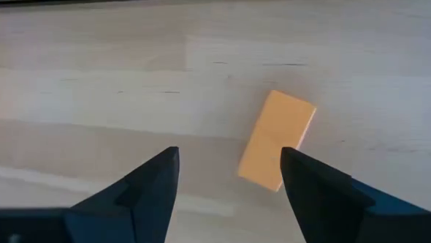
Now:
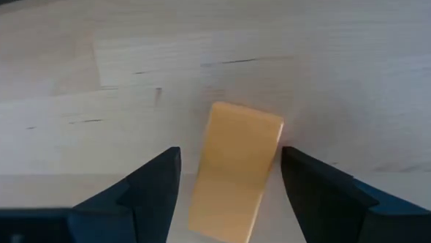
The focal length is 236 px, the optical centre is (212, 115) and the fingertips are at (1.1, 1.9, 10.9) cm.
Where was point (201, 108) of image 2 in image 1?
[258, 93]
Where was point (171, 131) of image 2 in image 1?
[233, 106]
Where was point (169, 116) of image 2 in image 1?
[234, 96]
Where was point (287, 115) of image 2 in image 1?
[319, 104]
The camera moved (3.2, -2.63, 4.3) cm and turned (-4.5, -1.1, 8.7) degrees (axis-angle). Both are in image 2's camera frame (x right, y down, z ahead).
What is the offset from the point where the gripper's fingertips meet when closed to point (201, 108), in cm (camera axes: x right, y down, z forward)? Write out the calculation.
Same point in image 1: (258, 93)
Lens distortion: small
Without the rotation = (258, 93) rotated by (4.5, 1.1, -8.7) degrees = (258, 67)
Disparity in x = 258 - 201 = 57 px
Pixels from centre = 258 - 212 = 46 px
Depth = (focal length * move right - pixels from centre * move ahead) / disparity = (236 * 3.2 - 46 * 4.3) / 57 = (755.2 - 197.8) / 57 = 557.4 / 57 = 9.8 cm
Right of the camera = (x - centre x) * depth / focal length = (201 - 212) * 9.8 / 236 = -0.5 cm
Down from the camera = (y - centre y) * depth / focal length = (108 - 115) * 9.8 / 236 = -0.3 cm
Offset = (right, down, depth) - fingertips = (-0.5, -0.3, 9.8) - (1.1, 1.9, 10.9) = (-1.6, -2.2, -1.1) cm
Would closing now pinch that exact spot? no
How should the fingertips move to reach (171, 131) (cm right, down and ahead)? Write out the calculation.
Same point in image 1: (233, 106)
Lens distortion: small
Without the rotation = (233, 106) rotated by (4.5, 1.1, -8.7) degrees = (235, 84)
Disparity in x = 235 - 171 = 64 px
Pixels from centre = 235 - 212 = 23 px
Depth = (focal length * move right - pixels from centre * move ahead) / disparity = (236 * 3.2 - 23 * 4.3) / 64 = (755.2 - 98.9) / 64 = 656.3 / 64 = 10.3 cm
Right of the camera = (x - centre x) * depth / focal length = (171 - 212) * 10.3 / 236 = -1.8 cm
Down from the camera = (y - centre y) * depth / focal length = (131 - 115) * 10.3 / 236 = 0.7 cm
Offset = (right, down, depth) - fingertips = (-1.8, 0.7, 10.3) - (1.1, 1.9, 10.9) = (-2.9, -1.2, -0.6) cm
Would closing now pinch that exact spot? maybe
